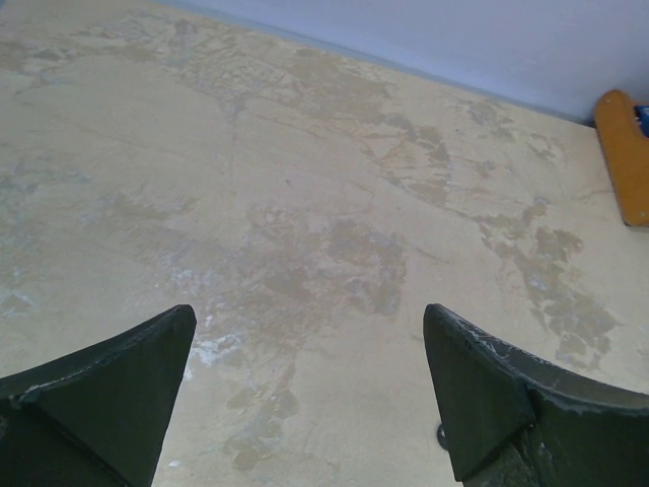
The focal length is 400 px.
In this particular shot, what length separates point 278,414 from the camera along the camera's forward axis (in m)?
0.275

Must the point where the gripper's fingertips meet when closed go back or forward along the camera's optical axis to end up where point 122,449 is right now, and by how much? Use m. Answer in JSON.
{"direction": "back", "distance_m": 0.054}

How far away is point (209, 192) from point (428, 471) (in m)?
0.276

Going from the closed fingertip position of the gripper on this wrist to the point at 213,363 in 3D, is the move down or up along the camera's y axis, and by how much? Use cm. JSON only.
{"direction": "down", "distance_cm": 5.8}

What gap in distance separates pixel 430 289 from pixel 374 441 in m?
0.134

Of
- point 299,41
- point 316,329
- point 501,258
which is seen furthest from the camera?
point 299,41

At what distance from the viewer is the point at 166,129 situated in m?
0.348

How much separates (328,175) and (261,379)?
0.630 ft

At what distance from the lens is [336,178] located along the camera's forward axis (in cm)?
37.3

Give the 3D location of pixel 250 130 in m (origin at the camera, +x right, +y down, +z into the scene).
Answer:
(-0.074, -0.110, 0.371)

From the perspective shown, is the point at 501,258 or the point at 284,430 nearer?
the point at 284,430

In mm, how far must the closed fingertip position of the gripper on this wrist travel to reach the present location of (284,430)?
162

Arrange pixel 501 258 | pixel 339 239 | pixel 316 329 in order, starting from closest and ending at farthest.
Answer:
pixel 316 329
pixel 339 239
pixel 501 258

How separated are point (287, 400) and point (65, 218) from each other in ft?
0.700

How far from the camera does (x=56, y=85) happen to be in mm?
338

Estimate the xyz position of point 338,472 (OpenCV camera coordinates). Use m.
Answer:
(0.006, 0.155, 0.270)

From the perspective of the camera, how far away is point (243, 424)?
0.267m

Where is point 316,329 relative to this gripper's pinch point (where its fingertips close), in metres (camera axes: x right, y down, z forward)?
(-0.002, 0.039, 0.160)

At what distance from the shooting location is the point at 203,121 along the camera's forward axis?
1.184 ft

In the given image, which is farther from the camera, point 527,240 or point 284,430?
point 527,240

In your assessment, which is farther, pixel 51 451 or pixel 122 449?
pixel 122 449

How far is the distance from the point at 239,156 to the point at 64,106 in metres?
0.152

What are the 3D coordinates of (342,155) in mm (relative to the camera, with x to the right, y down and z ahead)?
(12, -89, 386)

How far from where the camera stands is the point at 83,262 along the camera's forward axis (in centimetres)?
28.4

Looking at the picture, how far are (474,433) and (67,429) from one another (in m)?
0.090

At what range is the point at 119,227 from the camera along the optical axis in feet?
0.986

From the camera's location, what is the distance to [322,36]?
0.465m
